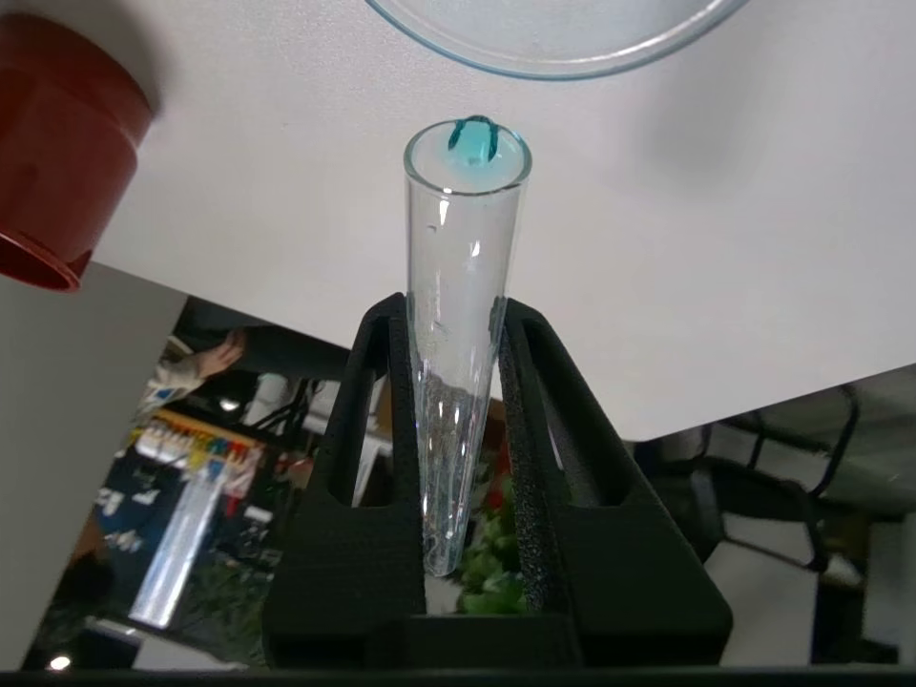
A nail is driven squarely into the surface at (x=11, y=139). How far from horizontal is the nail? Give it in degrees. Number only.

4

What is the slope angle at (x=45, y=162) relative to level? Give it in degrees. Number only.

85

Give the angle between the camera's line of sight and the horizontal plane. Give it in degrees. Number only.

18

